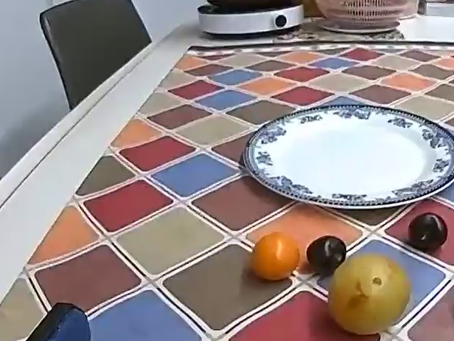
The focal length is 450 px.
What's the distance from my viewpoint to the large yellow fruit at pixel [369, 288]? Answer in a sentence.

The camera is 23.9 cm from the large yellow fruit at pixel [369, 288].

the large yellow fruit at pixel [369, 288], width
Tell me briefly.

About 4.7 cm across.

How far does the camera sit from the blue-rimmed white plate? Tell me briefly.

Around 46.0 cm.

